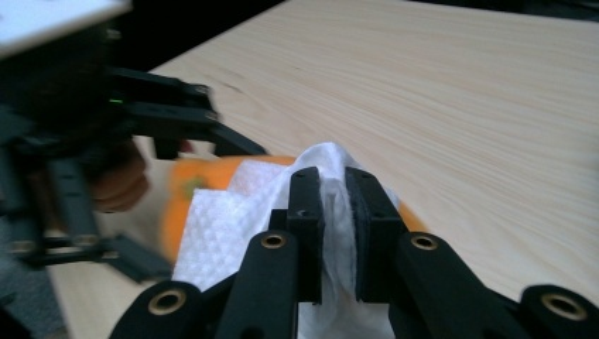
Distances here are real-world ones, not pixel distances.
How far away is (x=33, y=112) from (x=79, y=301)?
157mm

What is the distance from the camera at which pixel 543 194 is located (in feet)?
0.729

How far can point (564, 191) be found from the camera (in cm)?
22.1

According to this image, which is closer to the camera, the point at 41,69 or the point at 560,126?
the point at 41,69

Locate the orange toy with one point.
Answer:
(185, 191)

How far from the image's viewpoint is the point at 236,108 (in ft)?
1.242

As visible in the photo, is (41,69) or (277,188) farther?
(41,69)

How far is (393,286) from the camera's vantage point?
7.2cm

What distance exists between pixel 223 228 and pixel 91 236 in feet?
0.221

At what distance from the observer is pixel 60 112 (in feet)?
0.512

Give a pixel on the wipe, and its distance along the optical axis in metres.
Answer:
(226,226), 0.111 metres

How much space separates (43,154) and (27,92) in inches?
1.19

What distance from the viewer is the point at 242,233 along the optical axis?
110 mm

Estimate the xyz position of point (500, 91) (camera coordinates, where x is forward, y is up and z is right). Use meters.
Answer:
(0.311, 0.080, 0.206)

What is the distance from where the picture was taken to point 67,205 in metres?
0.138

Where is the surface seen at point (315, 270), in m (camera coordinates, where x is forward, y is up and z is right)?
(0.075, -0.025, 0.004)

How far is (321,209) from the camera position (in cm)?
7.9

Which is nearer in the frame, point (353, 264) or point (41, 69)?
point (353, 264)

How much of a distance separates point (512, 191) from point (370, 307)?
0.202 metres
